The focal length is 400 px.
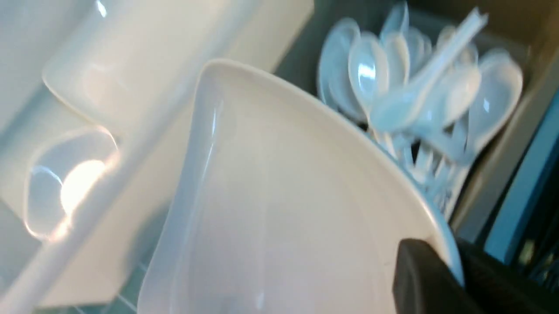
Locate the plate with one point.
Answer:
[284, 209]

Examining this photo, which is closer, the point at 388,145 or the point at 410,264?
the point at 410,264

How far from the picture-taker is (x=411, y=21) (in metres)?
0.475

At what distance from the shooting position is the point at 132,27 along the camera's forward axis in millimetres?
590

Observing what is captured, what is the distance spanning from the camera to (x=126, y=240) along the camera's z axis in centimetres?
39.6

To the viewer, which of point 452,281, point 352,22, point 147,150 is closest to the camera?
point 452,281

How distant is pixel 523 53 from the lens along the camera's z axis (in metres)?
0.418

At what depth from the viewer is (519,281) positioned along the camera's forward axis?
0.086 metres

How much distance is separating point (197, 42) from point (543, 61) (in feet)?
1.317

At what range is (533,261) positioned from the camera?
0.344 m

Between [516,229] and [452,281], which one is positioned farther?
[516,229]

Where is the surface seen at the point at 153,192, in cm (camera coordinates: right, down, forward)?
(-13.0, 2.8, 38.6)

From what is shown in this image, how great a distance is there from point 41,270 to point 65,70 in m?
0.379

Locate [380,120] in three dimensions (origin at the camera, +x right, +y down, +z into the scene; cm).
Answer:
(8.8, -4.2, 37.7)

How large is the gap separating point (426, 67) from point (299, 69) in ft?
0.412

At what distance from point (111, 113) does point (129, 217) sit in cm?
21.9

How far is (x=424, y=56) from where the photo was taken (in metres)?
0.399

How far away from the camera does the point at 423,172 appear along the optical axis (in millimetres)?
360
